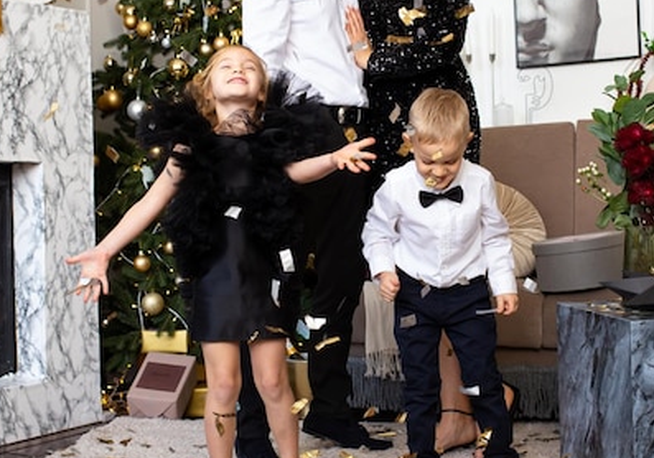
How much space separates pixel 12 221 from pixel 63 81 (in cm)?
51

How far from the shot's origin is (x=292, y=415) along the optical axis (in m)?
2.71

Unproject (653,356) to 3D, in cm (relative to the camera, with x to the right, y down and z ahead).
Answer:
(70, 27, 240)

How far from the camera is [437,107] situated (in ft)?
8.67

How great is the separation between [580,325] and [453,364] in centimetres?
50

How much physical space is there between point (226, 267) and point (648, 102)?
3.61 ft

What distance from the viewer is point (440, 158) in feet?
8.66

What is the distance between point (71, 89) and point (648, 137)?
6.86ft

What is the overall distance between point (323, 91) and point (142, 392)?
147 centimetres

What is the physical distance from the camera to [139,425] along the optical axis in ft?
12.3

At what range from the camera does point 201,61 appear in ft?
14.4

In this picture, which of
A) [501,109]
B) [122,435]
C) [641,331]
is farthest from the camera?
[501,109]

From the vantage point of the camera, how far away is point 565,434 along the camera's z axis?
2847mm

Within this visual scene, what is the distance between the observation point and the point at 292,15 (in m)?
3.08

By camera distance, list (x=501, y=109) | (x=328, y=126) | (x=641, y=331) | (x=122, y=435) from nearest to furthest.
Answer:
(x=641, y=331) < (x=328, y=126) < (x=122, y=435) < (x=501, y=109)

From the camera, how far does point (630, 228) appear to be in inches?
106

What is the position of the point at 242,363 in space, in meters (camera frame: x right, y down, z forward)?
(-0.22, 0.35, 2.98)

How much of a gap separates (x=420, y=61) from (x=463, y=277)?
621 millimetres

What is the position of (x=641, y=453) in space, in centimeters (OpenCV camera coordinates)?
(68, 48, 240)

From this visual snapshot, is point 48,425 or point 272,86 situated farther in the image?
point 48,425

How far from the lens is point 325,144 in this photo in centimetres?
286

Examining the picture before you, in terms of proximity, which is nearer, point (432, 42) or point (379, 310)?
point (432, 42)
